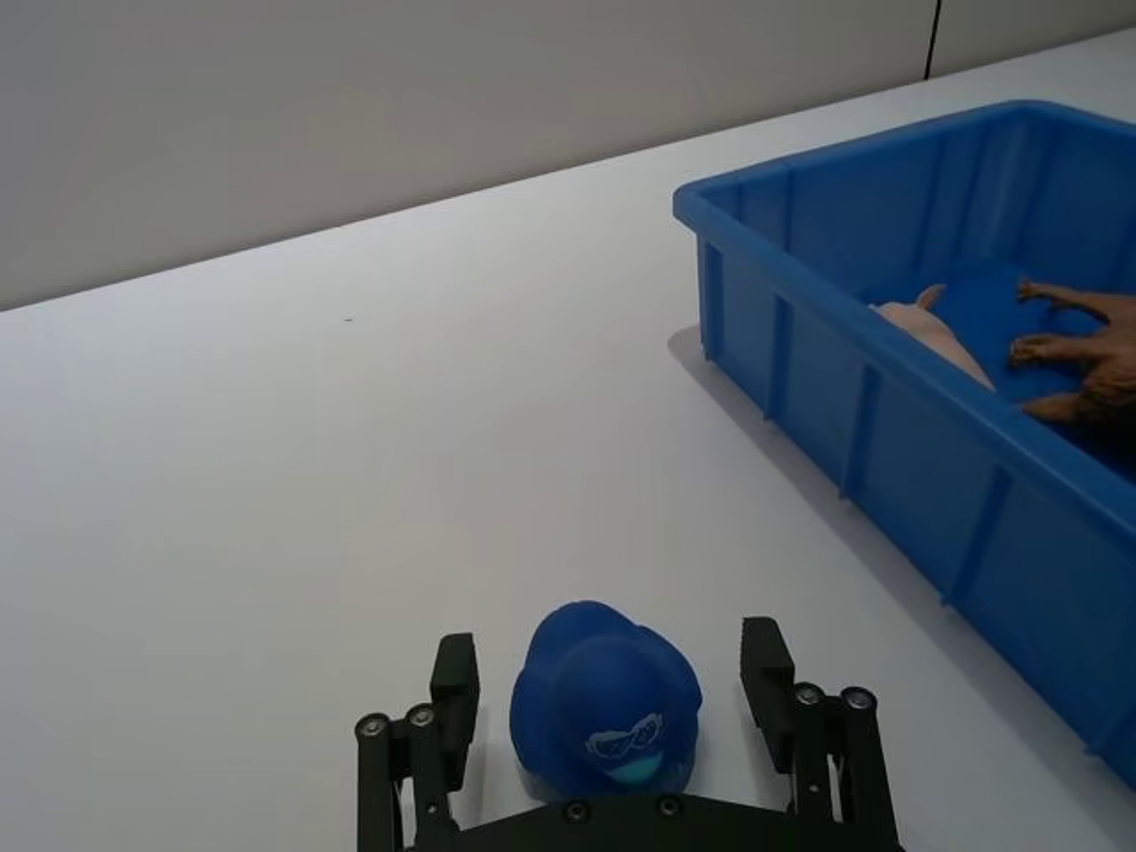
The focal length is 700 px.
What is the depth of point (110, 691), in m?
0.194
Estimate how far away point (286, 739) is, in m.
0.178
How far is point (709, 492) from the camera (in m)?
0.239
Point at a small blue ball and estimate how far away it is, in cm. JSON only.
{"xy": [604, 698], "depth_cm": 13.8}
